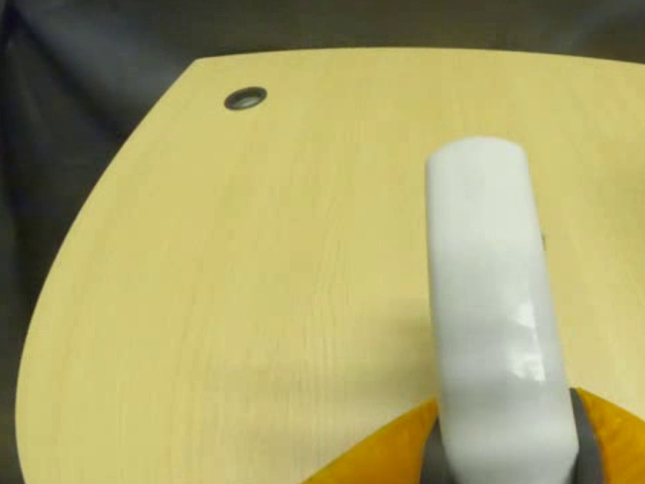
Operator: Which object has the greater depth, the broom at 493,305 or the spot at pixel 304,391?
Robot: The spot at pixel 304,391 is the farther one.
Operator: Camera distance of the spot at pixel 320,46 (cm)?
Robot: Approximately 51.3 centimetres.
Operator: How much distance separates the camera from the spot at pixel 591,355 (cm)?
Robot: Roughly 21.3 centimetres from the viewpoint.
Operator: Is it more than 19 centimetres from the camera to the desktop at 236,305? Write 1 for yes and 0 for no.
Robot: 1
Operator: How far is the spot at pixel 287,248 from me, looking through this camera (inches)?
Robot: That's 12.7 inches.
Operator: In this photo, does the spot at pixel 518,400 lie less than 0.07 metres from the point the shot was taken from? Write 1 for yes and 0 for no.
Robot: 0
